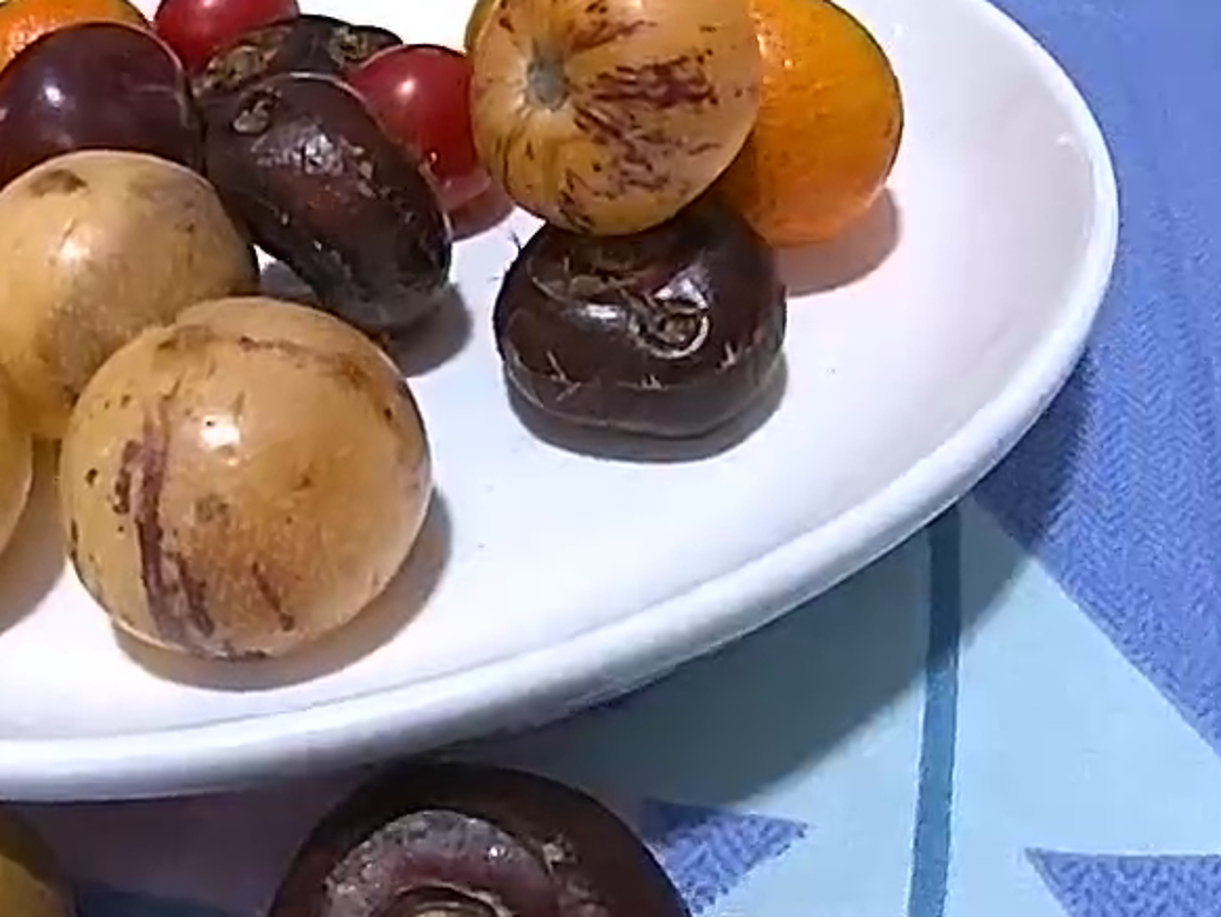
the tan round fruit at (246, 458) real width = 4.1 centimeters.
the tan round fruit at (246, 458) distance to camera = 13.2 centimeters.
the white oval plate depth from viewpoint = 15.9 centimeters.
